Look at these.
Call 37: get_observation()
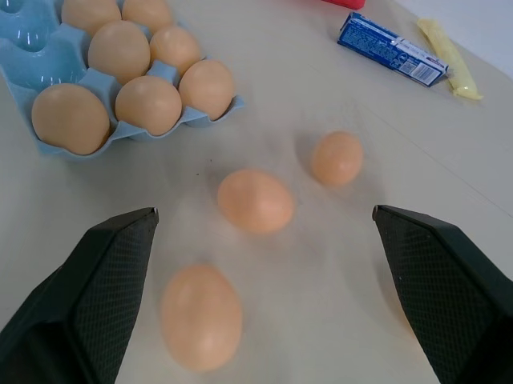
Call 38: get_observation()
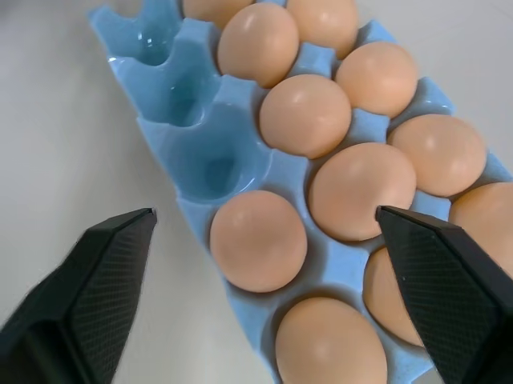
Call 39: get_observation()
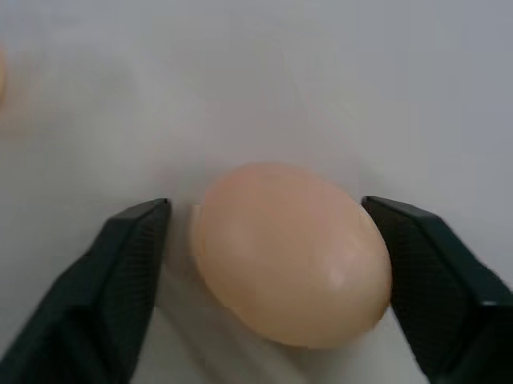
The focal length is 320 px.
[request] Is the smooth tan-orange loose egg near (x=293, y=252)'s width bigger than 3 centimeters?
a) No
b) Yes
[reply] b
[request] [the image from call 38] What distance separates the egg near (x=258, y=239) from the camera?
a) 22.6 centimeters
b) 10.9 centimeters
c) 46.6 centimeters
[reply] b
